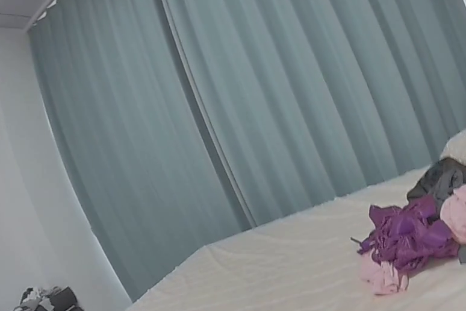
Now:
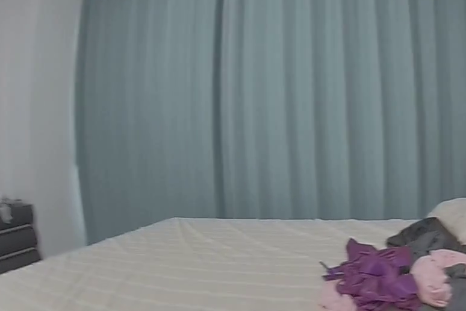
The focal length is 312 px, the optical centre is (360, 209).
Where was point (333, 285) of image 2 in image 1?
[370, 257]
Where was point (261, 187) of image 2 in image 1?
[272, 186]
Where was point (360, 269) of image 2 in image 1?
[390, 232]
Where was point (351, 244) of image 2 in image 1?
[374, 211]
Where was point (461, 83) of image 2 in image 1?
[428, 16]
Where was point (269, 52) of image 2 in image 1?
[231, 57]
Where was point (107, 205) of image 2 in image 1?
[137, 259]
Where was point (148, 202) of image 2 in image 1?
[174, 240]
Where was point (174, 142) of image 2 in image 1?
[176, 176]
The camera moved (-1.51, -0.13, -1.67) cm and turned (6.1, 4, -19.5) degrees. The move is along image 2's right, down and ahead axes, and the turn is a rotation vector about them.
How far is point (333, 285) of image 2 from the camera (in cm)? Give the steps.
In image 1: (370, 257)
Lens distortion: small
Without the rotation = (370, 257) rotated by (-6.1, -4, 19.5) degrees = (326, 288)
Parallax in x = 326 - 333 = -7 px, too small to triangulate
Estimated depth: about 71.6 cm
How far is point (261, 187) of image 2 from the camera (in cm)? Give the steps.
In image 1: (272, 186)
Lens distortion: small
Without the rotation = (272, 186) rotated by (-6.1, -4, 19.5) degrees = (257, 186)
Parallax in x = 257 - 261 = -4 px, too small to triangulate
Estimated depth: about 195.0 cm
